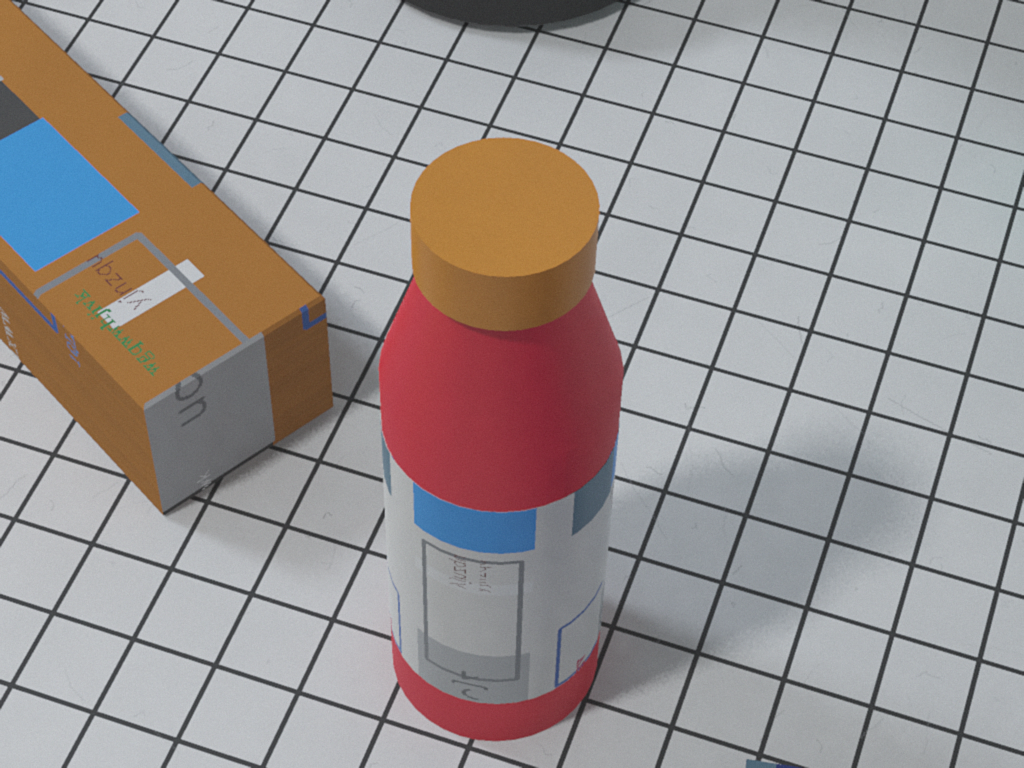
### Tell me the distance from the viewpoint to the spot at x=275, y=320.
approximately 45.5cm

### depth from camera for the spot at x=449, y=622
approximately 40.7cm

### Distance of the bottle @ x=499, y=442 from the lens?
approximately 36.3cm

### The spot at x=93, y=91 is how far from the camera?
approximately 49.6cm

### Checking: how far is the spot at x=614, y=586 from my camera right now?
approximately 46.2cm

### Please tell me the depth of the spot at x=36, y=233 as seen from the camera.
approximately 46.9cm

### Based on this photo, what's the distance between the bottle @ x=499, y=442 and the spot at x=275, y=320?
approximately 10.6cm

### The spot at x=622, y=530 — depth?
approximately 47.1cm

